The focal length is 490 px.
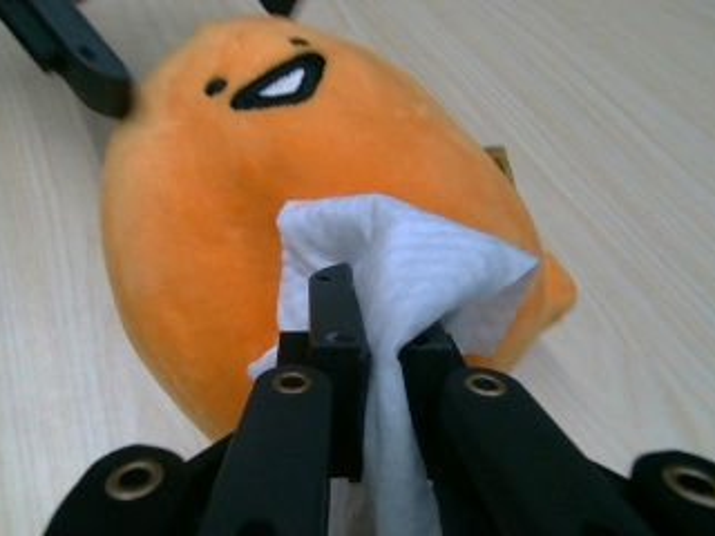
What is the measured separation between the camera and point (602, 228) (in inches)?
9.73

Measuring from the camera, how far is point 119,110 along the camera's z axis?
0.385 ft

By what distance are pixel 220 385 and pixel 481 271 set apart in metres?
0.06

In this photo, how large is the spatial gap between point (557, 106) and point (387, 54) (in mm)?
105

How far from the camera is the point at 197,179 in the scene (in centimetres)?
10.5

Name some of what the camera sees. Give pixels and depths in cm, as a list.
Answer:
- white wipe [403,278]: 8.9 cm

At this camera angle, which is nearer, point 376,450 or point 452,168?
point 376,450

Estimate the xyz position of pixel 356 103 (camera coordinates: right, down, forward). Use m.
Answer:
(0.000, -0.035, 0.105)

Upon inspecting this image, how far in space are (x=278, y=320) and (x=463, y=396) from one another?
0.05 meters

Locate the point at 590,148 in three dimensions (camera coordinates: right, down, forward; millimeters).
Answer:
(127, -66, 279)

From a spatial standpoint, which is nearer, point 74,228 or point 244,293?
point 244,293

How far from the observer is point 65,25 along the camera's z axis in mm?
115

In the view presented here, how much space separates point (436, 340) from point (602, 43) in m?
0.34

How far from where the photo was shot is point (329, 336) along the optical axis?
3.01 inches

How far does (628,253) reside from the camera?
24.1cm

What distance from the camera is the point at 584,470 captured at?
0.05m

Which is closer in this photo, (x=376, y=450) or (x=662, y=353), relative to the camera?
(x=376, y=450)

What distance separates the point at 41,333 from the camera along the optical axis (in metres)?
0.18
